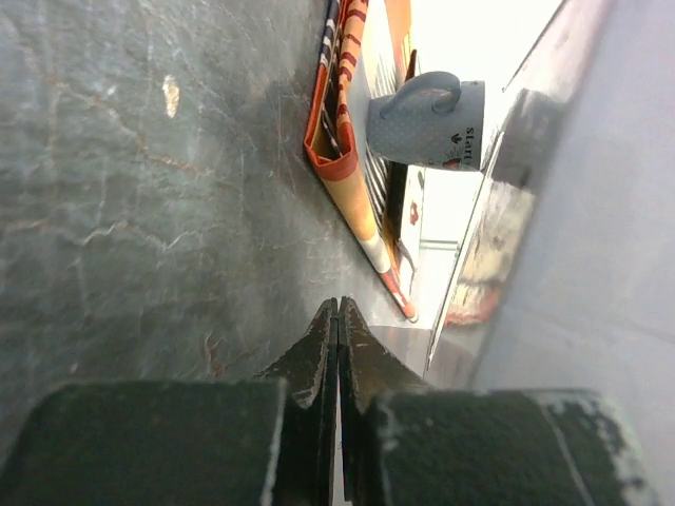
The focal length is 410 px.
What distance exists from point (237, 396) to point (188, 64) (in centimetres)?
11.4

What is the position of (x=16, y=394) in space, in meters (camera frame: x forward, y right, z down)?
(0.077, -0.062, 0.026)

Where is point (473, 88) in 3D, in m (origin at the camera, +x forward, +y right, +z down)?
(0.293, 0.093, -0.119)

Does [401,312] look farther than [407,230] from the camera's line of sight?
Yes

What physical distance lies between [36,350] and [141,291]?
0.029 m

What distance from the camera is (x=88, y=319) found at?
0.299 feet

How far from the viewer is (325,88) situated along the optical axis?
0.218m

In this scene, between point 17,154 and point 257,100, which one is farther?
point 257,100

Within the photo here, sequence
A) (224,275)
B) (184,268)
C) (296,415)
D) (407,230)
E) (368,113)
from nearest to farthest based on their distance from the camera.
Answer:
1. (296,415)
2. (184,268)
3. (224,275)
4. (368,113)
5. (407,230)

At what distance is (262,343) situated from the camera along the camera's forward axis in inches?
6.95

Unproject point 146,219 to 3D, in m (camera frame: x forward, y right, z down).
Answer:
(0.106, -0.051, -0.009)

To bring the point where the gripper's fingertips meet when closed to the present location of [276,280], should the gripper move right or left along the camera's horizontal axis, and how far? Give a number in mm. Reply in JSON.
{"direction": "left", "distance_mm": 28}

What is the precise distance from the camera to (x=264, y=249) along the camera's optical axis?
173 mm

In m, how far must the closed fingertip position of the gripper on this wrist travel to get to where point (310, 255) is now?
0.082

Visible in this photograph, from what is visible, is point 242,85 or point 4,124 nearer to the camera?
point 4,124

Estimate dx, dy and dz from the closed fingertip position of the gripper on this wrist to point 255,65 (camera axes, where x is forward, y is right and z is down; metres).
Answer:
(0.007, -0.032, -0.090)

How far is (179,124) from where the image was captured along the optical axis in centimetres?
11.7

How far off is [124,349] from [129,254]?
0.024 meters

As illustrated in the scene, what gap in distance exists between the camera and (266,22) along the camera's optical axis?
16.2 centimetres

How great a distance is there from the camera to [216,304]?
5.55 inches

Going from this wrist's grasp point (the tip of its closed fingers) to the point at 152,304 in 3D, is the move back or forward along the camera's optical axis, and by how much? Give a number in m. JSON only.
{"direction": "back", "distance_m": 0.039}

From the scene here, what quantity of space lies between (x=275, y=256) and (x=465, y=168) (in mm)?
193

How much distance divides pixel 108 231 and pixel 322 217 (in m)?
0.153

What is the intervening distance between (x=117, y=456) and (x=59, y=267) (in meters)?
0.068

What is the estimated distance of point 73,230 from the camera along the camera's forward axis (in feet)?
0.284

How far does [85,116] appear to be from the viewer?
0.287 ft

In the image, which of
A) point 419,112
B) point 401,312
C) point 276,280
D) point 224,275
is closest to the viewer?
point 224,275
